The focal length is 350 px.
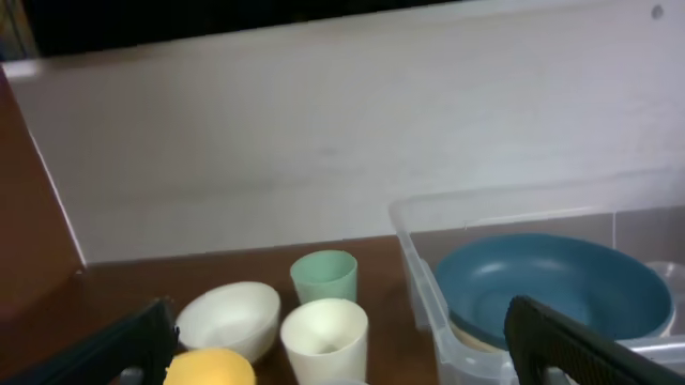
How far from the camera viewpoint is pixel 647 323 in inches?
12.17

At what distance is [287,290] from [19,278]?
45.5cm

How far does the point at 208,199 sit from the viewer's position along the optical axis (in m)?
0.65

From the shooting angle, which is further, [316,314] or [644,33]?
[644,33]

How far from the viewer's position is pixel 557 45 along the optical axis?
560mm

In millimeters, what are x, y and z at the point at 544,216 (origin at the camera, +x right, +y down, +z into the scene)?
(256, 30, 443)

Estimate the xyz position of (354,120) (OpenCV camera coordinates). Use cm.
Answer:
(1.8, -12.7, 60.5)

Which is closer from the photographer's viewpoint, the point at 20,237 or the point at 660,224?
the point at 660,224

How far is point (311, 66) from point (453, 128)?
265 mm

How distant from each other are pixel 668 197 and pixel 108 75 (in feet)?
2.82

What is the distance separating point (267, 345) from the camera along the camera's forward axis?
392 millimetres

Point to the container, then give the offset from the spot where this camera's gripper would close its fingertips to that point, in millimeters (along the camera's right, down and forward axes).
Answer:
(416, 266), offset (63, 29, 202)

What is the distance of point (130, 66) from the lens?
1.932 ft

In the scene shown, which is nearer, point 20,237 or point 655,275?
point 655,275

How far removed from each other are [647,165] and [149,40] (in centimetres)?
91.7

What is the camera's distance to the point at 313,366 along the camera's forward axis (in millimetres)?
284

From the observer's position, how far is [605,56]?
1.844 feet

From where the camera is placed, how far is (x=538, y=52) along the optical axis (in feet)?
1.85

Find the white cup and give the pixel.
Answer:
(324, 337)
